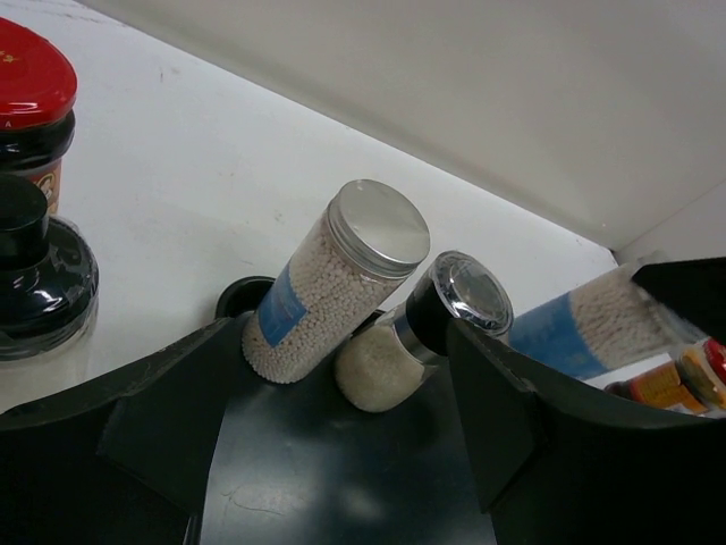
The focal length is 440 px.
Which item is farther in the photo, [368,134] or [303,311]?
[368,134]

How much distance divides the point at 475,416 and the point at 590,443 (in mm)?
58

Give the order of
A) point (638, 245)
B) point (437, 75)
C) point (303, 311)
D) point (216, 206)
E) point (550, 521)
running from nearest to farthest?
point (550, 521) → point (303, 311) → point (216, 206) → point (437, 75) → point (638, 245)

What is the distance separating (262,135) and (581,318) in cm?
35.7

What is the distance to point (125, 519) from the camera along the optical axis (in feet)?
0.261

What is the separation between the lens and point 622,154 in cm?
68.7

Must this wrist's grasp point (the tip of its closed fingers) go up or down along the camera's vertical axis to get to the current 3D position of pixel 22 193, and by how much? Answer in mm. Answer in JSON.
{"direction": "up", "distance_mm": 45}

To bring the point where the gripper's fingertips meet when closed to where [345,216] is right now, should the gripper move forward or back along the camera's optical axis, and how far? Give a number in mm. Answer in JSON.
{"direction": "forward", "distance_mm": 66}

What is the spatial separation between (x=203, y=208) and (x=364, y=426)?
21.9 cm

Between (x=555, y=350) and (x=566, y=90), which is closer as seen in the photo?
(x=555, y=350)

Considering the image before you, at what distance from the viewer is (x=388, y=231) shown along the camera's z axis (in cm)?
22.6

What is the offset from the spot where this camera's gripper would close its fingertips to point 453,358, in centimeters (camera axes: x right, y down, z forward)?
(3.6, 0.9, -0.8)

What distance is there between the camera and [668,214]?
2.642 ft

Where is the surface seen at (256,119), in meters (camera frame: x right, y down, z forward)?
(-0.107, -0.174, 0.482)

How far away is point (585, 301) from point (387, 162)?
355mm

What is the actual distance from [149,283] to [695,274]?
0.332 m

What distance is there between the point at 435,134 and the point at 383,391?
17.42 inches

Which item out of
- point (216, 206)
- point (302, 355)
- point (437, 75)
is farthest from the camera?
point (437, 75)

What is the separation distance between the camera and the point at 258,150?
1.480 feet

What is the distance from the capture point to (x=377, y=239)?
21.7 cm

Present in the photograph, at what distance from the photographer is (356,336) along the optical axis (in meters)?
0.335

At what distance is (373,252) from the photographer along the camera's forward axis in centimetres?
21.2

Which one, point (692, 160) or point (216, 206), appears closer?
point (216, 206)

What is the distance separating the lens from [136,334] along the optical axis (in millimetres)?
281

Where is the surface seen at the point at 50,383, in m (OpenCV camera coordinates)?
(-0.137, 0.047, 0.197)

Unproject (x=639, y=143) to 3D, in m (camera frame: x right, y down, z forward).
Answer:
(0.438, -0.208, 0.673)

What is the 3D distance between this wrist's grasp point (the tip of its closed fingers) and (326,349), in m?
0.137
